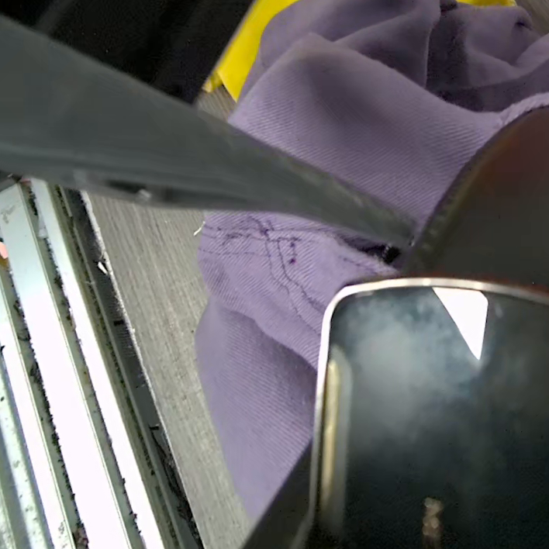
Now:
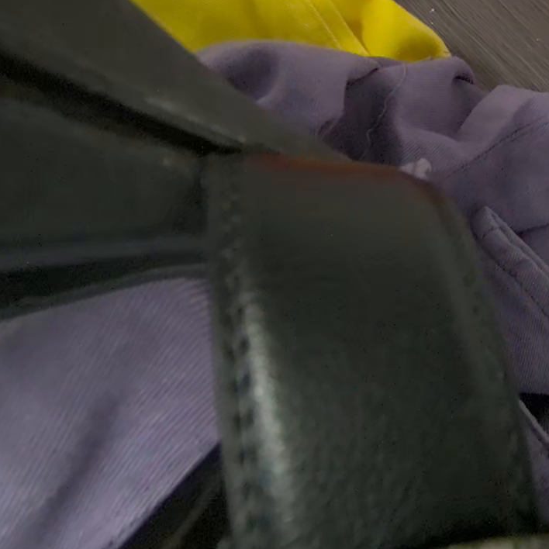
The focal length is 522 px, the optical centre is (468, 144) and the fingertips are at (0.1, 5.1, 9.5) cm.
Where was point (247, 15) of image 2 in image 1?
out of view
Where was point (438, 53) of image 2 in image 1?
[506, 3]
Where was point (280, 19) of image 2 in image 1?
out of view
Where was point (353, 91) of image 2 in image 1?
[439, 20]
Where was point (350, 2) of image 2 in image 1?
out of view
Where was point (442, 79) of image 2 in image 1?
[506, 22]
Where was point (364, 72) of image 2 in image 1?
[446, 6]
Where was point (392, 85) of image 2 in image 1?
[465, 20]
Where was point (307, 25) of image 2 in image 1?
out of view
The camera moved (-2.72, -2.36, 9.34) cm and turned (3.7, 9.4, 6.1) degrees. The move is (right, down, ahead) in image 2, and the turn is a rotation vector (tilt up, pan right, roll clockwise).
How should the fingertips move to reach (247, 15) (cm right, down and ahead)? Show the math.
Same point in image 1: out of view, so can't triangulate
Depth by eye ≈ 25.9 cm
Right of the camera ≈ -10.9 cm
Down from the camera ≈ -6.0 cm
From the fingertips = (right, down, depth) - fingertips = (-10.9, -6.0, 25.9) - (0.1, 5.1, 9.5) = (-11.0, -11.1, 16.4) cm
Would closing now pinch that exact spot? no
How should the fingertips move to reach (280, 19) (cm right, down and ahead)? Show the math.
Same point in image 1: out of view, so can't triangulate
Depth by eye ≈ 26.5 cm
Right of the camera ≈ -9.5 cm
Down from the camera ≈ -5.9 cm
From the fingertips = (right, down, depth) - fingertips = (-9.5, -5.9, 26.5) - (0.1, 5.1, 9.5) = (-9.6, -11.0, 17.0) cm
Would closing now pinch that exact spot? no
